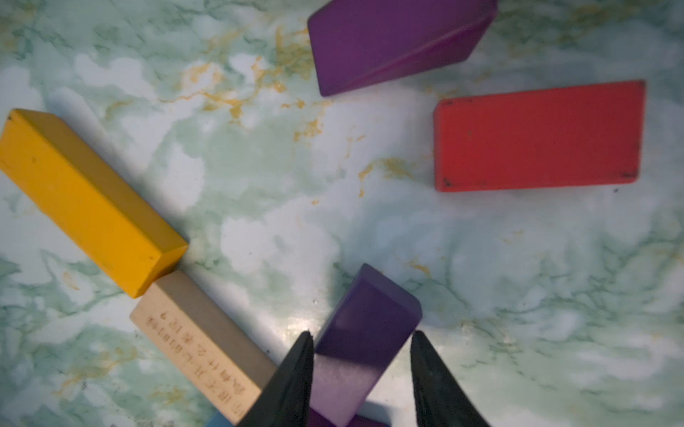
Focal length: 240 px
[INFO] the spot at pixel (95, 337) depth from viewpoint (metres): 0.136
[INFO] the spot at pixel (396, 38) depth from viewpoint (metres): 0.084
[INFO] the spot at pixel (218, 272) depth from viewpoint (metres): 0.119
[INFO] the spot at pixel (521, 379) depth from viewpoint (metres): 0.107
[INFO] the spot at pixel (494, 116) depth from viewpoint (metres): 0.081
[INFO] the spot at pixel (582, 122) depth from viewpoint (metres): 0.078
